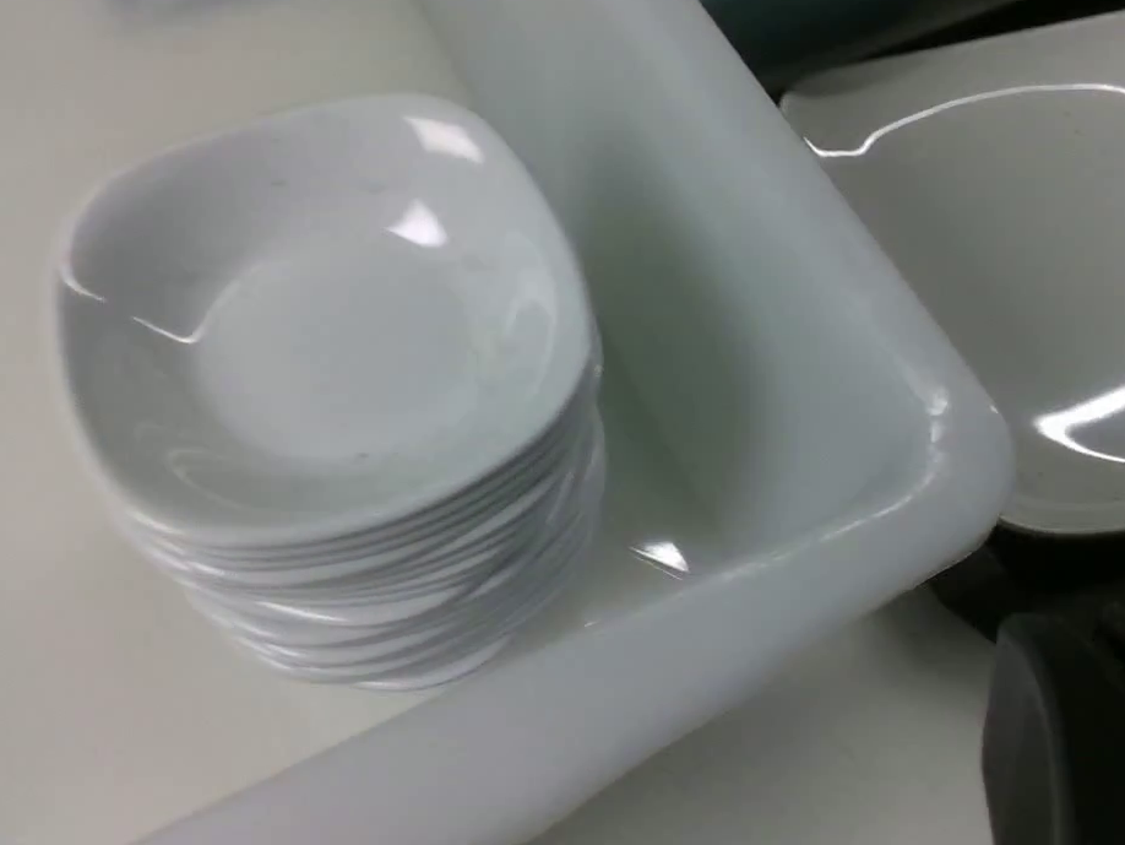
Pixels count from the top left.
the small white dish at x=325, y=325 - width: 127 mm
